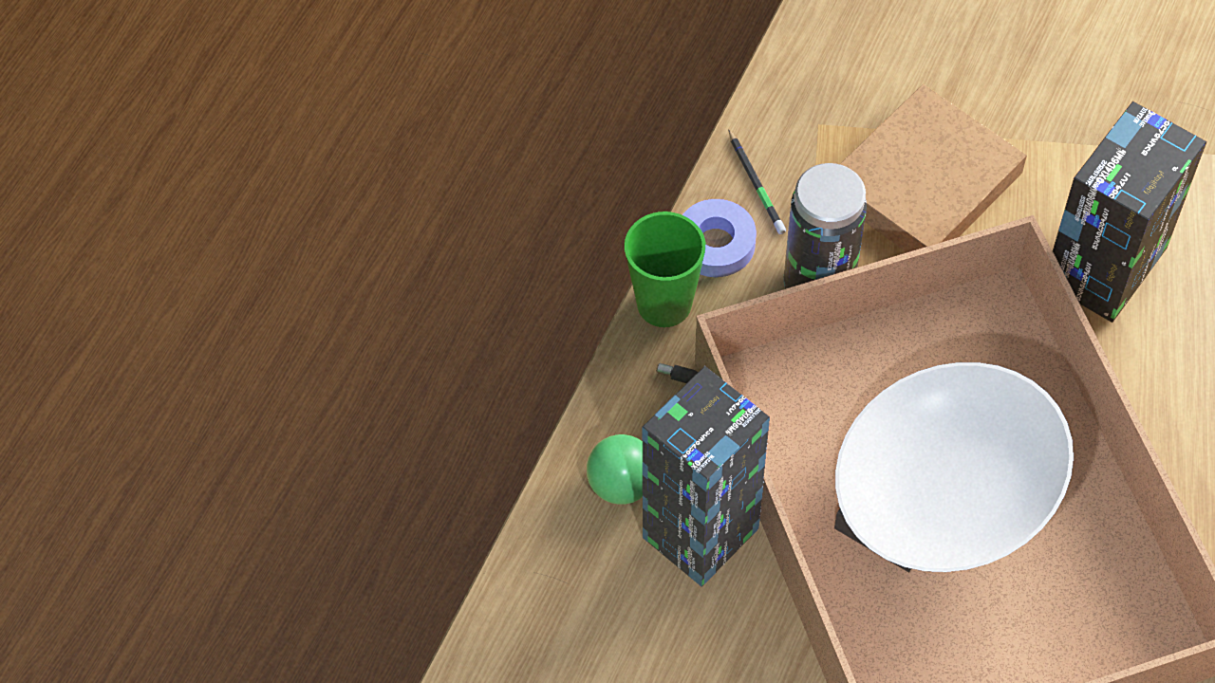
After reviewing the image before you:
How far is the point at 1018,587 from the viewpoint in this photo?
1.804 meters

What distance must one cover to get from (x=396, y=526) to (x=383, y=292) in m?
0.323

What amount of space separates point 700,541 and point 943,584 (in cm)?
21.2

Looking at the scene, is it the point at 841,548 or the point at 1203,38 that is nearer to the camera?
the point at 841,548

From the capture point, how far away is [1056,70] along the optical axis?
2062 mm

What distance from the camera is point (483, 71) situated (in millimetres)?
2994

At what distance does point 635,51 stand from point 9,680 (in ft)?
3.738

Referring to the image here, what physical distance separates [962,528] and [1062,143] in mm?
427

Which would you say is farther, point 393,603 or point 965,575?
point 393,603

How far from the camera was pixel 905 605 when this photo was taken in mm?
1798

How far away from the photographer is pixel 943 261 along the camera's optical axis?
1900 millimetres

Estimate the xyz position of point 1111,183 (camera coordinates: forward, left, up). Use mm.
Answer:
(1804, -402, 126)

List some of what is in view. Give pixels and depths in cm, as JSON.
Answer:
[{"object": "jar", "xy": [824, 224], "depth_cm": 181.9}]

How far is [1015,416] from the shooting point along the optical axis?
1.802 meters

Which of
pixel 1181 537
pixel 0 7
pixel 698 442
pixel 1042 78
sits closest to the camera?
pixel 698 442

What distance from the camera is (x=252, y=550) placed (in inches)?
104.43

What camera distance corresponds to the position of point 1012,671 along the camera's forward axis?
69.66 inches

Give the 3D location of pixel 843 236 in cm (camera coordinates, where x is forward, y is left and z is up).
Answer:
(183.3, -19.1, 8.5)
